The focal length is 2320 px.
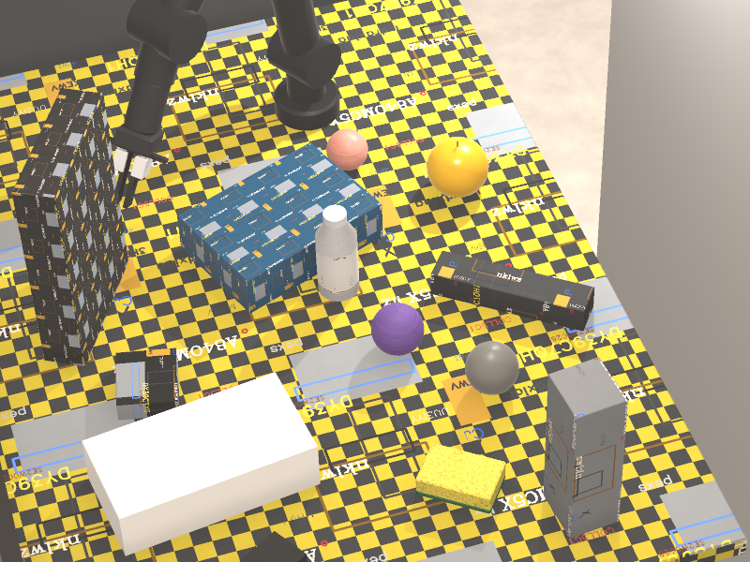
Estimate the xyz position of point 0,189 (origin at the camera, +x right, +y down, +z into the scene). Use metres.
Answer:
(-0.509, -0.124, 3.158)

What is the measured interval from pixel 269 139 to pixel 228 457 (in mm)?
631

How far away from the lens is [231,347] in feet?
9.668

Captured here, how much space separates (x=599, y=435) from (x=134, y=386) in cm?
61.0

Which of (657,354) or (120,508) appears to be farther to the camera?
(657,354)

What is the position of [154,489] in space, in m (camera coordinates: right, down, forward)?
(-0.256, 0.242, 2.699)

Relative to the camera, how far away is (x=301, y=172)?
3076 mm

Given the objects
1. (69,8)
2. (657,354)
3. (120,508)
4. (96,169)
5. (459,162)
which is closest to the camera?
(120,508)

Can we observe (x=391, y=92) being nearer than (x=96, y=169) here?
No

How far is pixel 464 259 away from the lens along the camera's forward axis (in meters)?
2.989

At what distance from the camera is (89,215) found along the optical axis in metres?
2.856

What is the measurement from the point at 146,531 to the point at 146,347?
0.321 meters

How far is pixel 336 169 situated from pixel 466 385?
0.375 meters

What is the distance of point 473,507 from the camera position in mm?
2752

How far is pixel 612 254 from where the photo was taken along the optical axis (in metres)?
3.922

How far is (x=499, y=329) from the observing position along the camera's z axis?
9.696 ft

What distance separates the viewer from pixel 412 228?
308.5 centimetres

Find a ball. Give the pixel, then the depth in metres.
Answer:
(397, 329), 2.881 metres
